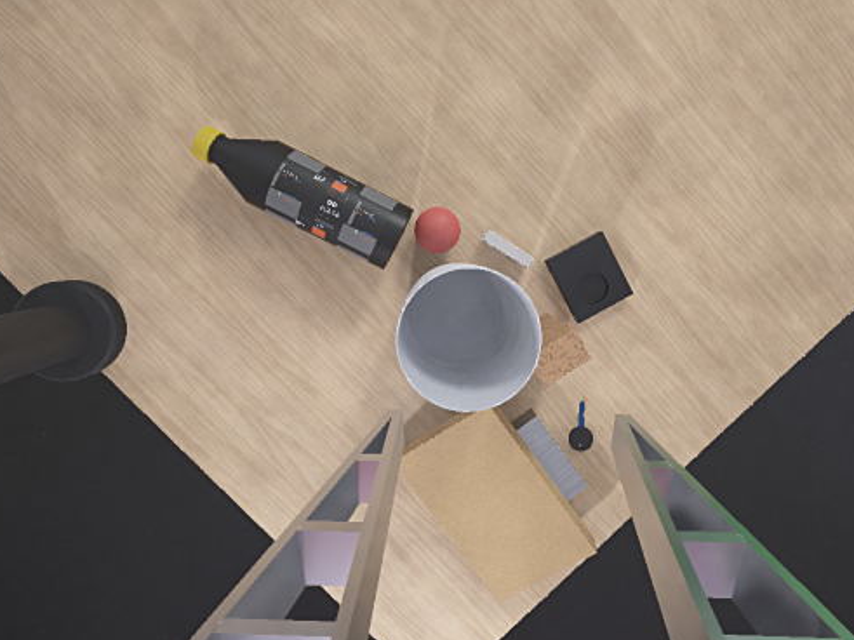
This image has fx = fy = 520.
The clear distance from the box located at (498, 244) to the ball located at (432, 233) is 0.9 inches.
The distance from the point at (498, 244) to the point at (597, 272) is 4.0 inches.
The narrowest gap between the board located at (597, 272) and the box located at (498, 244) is 0.5 inches.
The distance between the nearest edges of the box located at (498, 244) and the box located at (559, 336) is 1.9 inches.
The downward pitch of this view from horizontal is 81 deg.
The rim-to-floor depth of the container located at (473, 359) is 5.5 inches.
